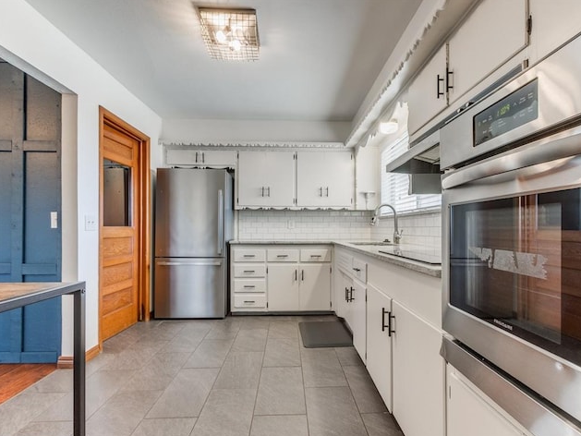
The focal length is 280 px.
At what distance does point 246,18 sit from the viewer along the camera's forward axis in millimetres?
1885

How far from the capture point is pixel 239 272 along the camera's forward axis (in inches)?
135

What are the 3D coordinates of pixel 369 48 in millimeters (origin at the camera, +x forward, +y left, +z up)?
(2221, -615, 1326)

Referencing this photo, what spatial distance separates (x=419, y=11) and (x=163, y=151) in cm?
318

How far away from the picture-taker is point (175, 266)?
3297mm

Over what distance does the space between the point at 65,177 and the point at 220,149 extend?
1788 mm

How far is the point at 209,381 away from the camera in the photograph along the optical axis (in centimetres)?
199

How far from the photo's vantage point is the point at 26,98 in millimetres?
2349

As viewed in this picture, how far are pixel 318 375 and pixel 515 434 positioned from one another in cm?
155

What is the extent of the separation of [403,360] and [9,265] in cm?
297

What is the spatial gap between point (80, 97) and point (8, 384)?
2179 mm

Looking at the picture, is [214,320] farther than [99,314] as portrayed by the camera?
Yes

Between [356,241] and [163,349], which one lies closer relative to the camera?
[163,349]

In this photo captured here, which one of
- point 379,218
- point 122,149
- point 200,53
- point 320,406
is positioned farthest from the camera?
point 379,218

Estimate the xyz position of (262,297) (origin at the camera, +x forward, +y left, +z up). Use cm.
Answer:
(341, 33, -96)

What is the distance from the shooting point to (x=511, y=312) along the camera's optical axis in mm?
700

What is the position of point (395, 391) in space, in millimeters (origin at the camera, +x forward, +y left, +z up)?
(1431, -534, -879)

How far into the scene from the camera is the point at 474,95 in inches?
46.4

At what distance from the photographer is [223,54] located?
2.29 m

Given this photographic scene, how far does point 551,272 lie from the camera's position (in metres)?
0.59

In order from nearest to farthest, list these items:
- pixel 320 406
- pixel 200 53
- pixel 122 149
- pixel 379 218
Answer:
pixel 320 406 < pixel 200 53 < pixel 122 149 < pixel 379 218

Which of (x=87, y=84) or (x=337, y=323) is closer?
(x=87, y=84)

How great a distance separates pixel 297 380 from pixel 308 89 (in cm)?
264
